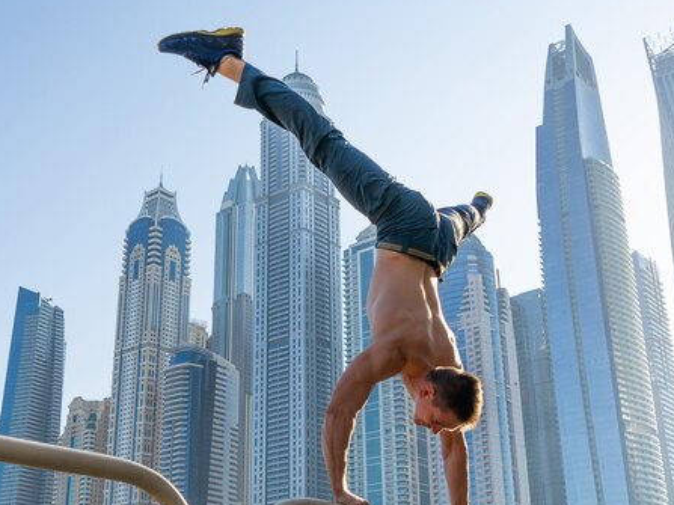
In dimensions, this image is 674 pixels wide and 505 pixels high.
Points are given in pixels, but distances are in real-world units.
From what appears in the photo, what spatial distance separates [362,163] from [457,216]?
0.79 metres

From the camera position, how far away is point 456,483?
183 inches

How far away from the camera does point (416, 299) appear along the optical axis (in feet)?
15.3

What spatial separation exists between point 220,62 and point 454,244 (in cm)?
211

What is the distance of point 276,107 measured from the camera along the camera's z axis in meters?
5.65

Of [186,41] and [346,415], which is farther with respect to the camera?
[186,41]

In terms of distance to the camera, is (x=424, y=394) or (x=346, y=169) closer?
(x=424, y=394)

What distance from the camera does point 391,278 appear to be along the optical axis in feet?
15.7

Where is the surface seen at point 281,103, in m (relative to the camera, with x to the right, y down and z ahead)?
(-0.34, -0.91, 5.63)

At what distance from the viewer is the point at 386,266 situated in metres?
4.86

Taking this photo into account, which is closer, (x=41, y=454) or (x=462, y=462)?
(x=41, y=454)

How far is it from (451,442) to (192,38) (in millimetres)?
3354

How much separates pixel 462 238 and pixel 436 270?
0.72 m

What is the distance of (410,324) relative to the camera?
176 inches

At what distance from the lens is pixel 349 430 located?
13.4 feet

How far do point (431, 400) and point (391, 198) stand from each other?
145 centimetres

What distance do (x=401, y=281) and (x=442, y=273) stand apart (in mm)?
427

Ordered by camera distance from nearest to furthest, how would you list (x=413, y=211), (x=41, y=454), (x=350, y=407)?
(x=41, y=454) < (x=350, y=407) < (x=413, y=211)

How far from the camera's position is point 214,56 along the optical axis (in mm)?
6207

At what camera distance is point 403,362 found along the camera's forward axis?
4.42 m

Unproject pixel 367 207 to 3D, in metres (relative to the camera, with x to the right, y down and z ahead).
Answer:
(0.17, -0.25, 5.15)

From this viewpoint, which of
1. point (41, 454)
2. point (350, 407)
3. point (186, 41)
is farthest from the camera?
point (186, 41)

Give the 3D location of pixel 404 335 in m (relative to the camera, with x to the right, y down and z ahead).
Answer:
(0.33, 0.40, 4.41)
